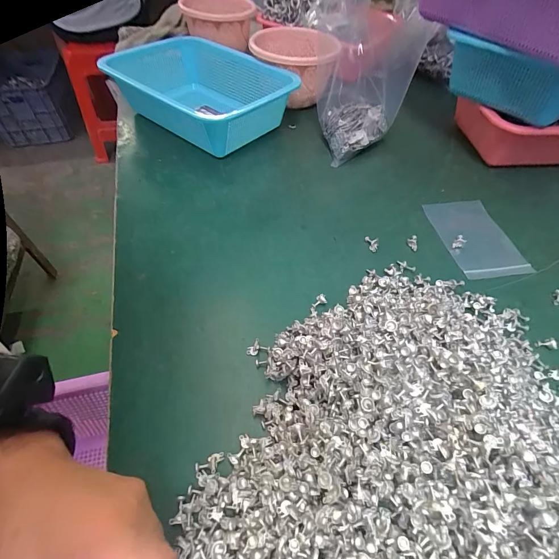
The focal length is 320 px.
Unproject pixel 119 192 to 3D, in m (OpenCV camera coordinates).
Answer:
(-0.199, -0.108, 0.402)

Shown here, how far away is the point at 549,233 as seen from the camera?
39.6 cm

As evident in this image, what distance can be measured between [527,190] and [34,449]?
0.594 meters

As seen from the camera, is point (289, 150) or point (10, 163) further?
point (10, 163)

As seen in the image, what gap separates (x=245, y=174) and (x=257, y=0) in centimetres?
39.4

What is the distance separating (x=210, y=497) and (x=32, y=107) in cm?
184.2

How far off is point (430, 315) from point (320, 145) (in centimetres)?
32.6

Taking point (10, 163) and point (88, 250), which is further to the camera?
point (10, 163)

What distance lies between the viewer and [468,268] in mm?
359

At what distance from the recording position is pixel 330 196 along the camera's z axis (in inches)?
16.66

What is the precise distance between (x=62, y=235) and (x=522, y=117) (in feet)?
4.544

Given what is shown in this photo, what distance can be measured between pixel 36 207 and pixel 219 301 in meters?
1.372

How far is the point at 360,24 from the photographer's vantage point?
59.2 centimetres

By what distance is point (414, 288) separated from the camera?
1.077ft

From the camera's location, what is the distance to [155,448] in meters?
0.240

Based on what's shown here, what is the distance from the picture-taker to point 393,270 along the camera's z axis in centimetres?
34.3

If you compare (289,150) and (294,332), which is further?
(289,150)

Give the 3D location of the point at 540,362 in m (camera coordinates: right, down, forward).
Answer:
(0.228, 0.072, 0.284)

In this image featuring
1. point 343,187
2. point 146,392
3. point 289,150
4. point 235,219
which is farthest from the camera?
point 289,150

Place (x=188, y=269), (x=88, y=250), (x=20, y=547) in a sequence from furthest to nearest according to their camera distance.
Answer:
(x=88, y=250)
(x=188, y=269)
(x=20, y=547)

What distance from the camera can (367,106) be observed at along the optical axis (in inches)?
18.65

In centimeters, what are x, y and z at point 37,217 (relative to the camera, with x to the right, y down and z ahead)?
(-94.9, -24.4, 127.3)

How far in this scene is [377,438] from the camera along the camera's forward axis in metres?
0.216
